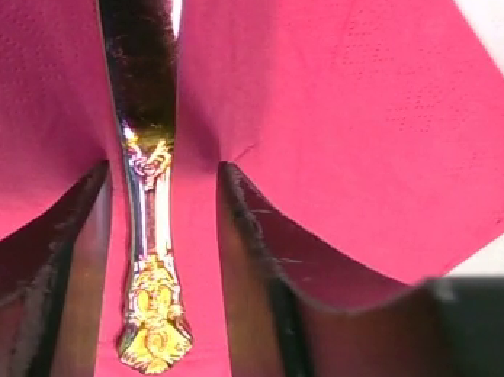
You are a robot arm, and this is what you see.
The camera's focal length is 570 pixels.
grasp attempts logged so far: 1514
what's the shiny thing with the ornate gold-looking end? A metal utensil, handle end showing
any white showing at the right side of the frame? Yes, in the corners
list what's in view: A shiny ornate metal utensil, a pink napkin-like sheet under it, dark gripper fingers and a bit of white surface.
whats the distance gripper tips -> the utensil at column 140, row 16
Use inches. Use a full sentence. The gap from the gripper tips to the utensil at column 140, row 16 is around 1.8 inches.
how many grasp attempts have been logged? 1514 attempts
